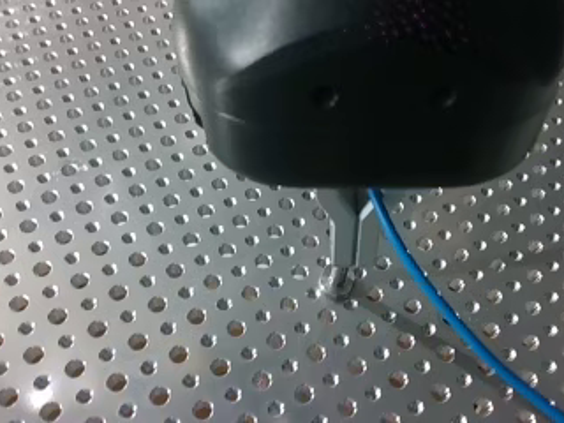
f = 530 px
1. Please report the distance between the lens and point (x=474, y=404).
239 millimetres
2. Point (x=374, y=400) or point (x=191, y=147), farther from camera?
point (x=191, y=147)
3. Is it point (x=7, y=378) or point (x=251, y=184) that's closer to the camera?
point (x=7, y=378)
4. distance camera point (x=62, y=113)
332 millimetres
5. How far away does point (x=393, y=265) sit from the point where this was shot?
281 millimetres
